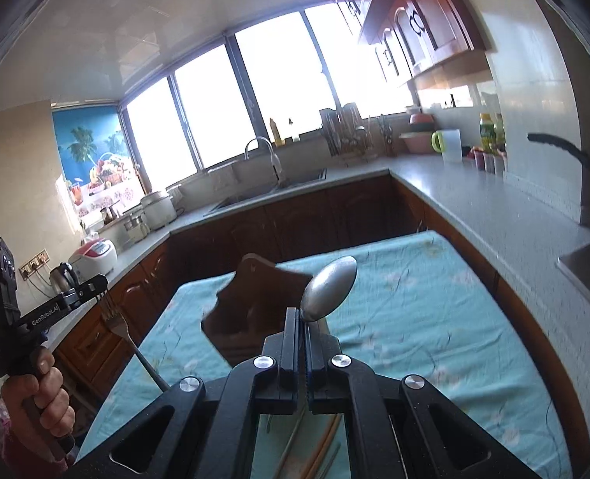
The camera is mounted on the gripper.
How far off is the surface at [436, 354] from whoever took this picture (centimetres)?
26.0 cm, roughly.

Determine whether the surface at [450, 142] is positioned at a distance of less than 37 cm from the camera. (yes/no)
no

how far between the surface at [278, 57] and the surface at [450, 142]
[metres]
Around 1.490 m.

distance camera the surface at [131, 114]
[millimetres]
1825 mm or so.

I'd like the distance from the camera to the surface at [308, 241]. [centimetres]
It's about 136.5 cm away.

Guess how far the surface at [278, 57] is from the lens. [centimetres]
I'd say 153.9 cm.

